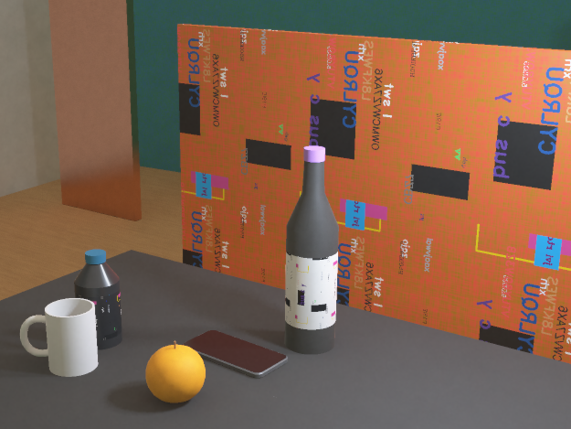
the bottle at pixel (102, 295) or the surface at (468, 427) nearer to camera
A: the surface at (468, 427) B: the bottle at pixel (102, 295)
A
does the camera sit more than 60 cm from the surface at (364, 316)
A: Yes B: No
A
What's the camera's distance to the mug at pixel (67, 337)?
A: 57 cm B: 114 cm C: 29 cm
B
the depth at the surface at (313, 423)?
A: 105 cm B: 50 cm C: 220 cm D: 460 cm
A
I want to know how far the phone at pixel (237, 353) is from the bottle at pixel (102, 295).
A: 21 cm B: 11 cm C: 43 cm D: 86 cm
A
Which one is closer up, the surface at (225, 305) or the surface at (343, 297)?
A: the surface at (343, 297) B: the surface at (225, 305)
B
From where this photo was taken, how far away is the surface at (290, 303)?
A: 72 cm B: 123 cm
B
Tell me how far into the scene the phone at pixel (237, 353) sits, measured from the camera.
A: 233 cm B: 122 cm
B
